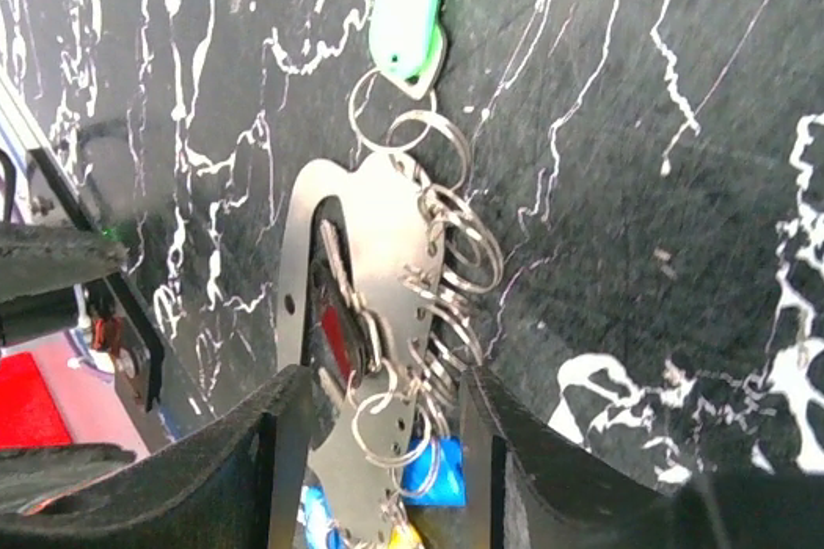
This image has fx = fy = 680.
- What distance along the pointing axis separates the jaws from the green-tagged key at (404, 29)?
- Around 76 mm.
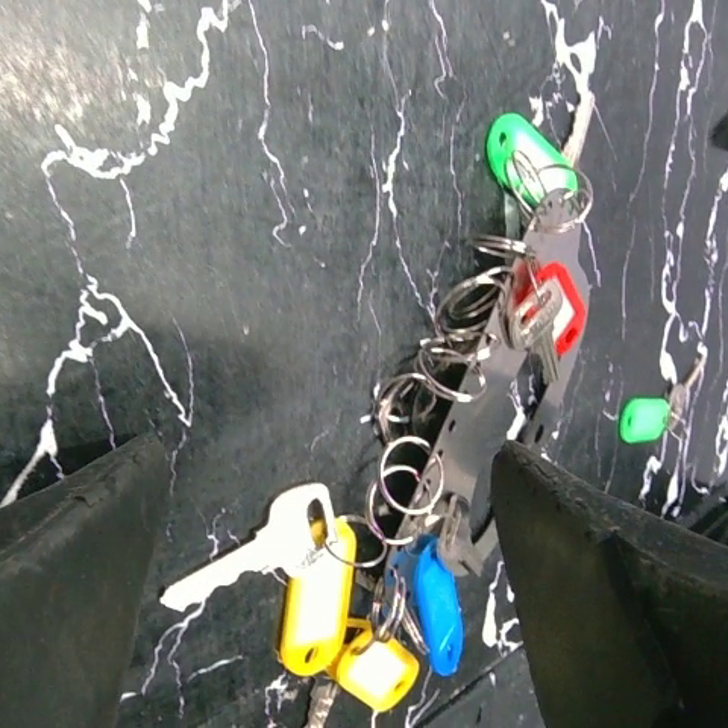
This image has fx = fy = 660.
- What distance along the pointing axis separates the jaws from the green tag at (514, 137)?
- Around 112 mm.
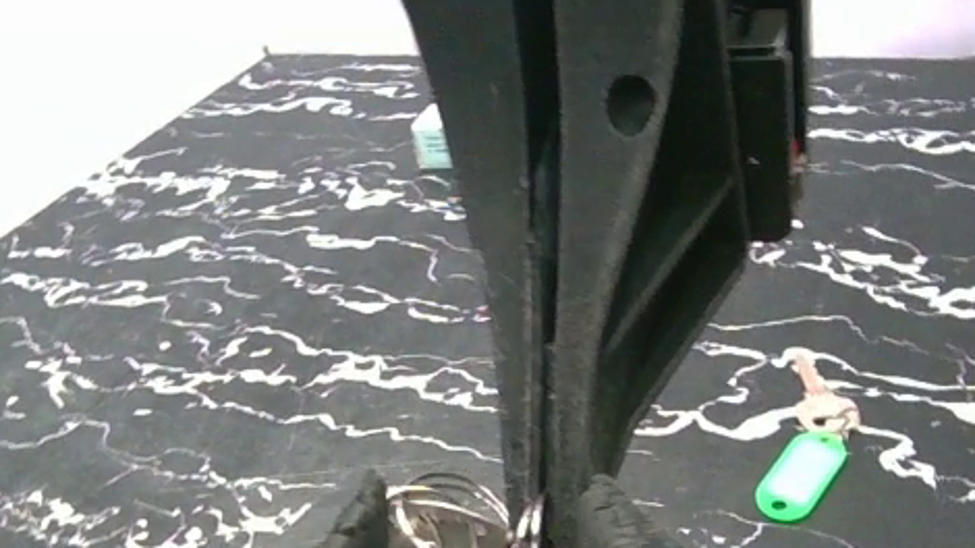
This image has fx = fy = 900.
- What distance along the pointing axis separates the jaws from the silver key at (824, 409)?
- Around 152 mm.
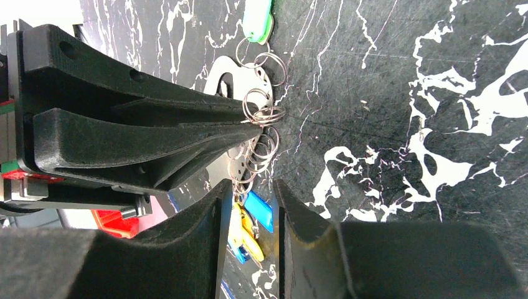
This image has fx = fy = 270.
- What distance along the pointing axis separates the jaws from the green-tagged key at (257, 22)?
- Around 91 mm.
